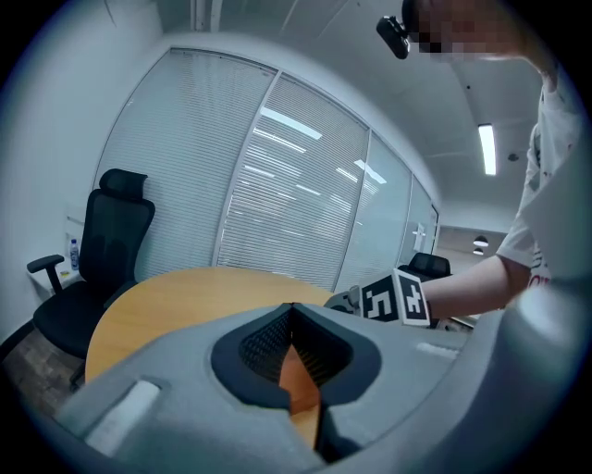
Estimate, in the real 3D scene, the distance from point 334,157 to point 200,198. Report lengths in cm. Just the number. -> 116.2
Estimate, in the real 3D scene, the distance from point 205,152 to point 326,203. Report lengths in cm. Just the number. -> 102.5
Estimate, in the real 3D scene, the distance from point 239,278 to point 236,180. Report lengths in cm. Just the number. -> 63.6
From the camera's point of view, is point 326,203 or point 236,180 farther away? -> point 326,203
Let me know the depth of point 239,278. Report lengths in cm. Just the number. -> 71.1
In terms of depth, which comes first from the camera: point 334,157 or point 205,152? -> point 205,152
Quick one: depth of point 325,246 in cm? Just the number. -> 125.0
